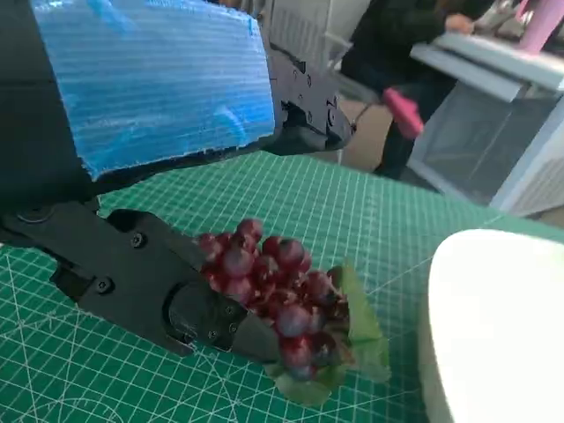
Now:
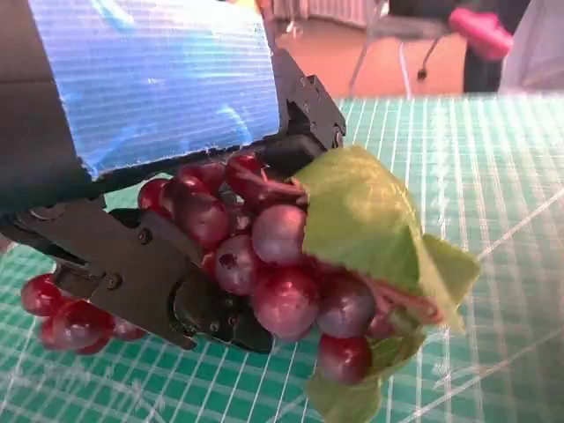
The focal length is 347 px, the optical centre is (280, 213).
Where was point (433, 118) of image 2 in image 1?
[369, 190]
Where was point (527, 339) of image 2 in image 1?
[401, 329]
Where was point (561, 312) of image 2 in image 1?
[418, 319]
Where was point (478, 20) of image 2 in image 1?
[403, 103]
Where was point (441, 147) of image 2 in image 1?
[372, 213]
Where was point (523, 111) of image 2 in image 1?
[422, 201]
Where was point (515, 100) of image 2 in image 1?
[419, 191]
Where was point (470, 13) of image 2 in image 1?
[399, 95]
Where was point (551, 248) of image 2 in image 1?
[420, 286]
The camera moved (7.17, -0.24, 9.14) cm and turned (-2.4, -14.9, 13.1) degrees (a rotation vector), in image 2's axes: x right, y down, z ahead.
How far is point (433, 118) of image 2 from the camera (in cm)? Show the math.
Match in image 1: (369, 190)
Lens distortion: small
With the camera's turn undone = (369, 190) rotated by (2.4, 14.9, -13.1) degrees = (464, 139)
Parallax in x = 464 - 433 = 31 px
Pixels from centre = 464 - 280 = 184 px
Depth = (focal length × move right - pixels from centre × move ahead) / parallax = (347 × 7.17 - 184 × 9.14) / 31 = (2487.99 - 1681.76) / 31 = 806.23 / 31 = 26.0 cm
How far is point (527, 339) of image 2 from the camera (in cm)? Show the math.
Match in image 1: (401, 329)
Lens distortion: small
With the camera's turn undone = (401, 329) rotated by (2.4, 14.9, -13.1) degrees = (538, 284)
Parallax in y = 284 - 339 = -55 px
Pixels from centre = 284 - 213 = 71 px
Depth = (focal length × move down - pixels from centre × move ahead) / parallax = (347 × (-0.24) - 71 × 9.14) / (-55) = (-83.28 - 648.94) / (-55) = -732.22 / (-55) = 13.3 cm
